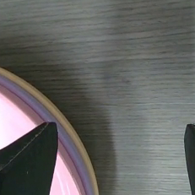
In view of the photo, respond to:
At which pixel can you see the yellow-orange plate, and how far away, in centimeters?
(95, 187), 20.9 centimeters

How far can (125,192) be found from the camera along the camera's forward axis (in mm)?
243

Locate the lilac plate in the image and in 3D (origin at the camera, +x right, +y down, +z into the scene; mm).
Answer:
[75, 160], at (-13, 37, 196)

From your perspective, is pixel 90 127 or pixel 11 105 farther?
pixel 90 127

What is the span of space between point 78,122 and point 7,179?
0.145 meters

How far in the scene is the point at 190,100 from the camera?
0.205m

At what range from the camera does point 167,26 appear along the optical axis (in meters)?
0.194

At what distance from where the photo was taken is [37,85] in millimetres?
234

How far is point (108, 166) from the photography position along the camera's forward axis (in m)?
0.240

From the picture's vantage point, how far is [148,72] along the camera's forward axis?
20.7cm

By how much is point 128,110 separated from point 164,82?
0.031 meters

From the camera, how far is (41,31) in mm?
220

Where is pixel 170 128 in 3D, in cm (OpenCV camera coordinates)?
(4.9, 2.1, 21.5)

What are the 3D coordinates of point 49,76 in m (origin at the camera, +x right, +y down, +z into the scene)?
(-0.032, -0.014, 0.229)

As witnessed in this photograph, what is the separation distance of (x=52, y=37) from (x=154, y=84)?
0.073 metres

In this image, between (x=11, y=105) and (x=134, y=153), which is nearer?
(x=11, y=105)

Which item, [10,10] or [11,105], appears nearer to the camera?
[11,105]

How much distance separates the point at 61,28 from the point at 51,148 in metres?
0.101

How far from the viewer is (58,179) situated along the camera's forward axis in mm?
231
